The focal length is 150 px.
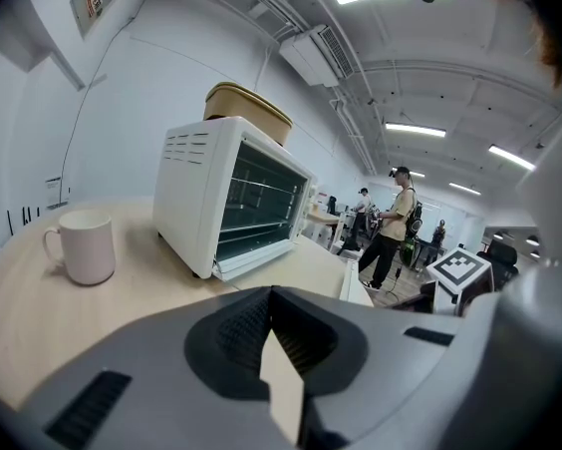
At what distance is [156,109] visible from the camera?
0.933 meters

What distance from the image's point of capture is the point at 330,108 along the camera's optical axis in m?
2.829

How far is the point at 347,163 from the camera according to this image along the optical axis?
14.386 ft

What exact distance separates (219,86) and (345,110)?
3.285 metres

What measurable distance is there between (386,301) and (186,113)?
319.7 centimetres

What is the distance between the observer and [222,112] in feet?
0.577

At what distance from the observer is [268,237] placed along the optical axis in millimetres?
469

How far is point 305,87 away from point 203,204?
316.8 cm

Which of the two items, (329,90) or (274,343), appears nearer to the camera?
(274,343)

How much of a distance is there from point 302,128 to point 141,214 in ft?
9.354

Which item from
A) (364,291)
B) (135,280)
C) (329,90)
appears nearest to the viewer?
(135,280)

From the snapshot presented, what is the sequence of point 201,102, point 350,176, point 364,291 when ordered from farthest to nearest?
1. point 350,176
2. point 201,102
3. point 364,291

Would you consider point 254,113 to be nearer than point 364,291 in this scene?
Yes

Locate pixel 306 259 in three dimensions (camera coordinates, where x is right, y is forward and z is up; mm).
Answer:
(82, 475, -112)

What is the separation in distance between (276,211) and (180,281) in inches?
14.80

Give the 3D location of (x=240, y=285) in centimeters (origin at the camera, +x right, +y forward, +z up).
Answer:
(-7.5, 26.8, -11.6)

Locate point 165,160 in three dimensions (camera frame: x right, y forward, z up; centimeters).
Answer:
(-24.6, 25.3, 13.8)

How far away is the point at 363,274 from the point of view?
236.7cm

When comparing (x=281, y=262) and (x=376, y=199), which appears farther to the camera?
(x=376, y=199)

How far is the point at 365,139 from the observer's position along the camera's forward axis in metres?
3.739

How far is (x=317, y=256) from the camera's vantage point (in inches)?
20.62

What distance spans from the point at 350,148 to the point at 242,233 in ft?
16.625

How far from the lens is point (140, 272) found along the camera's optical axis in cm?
19.0
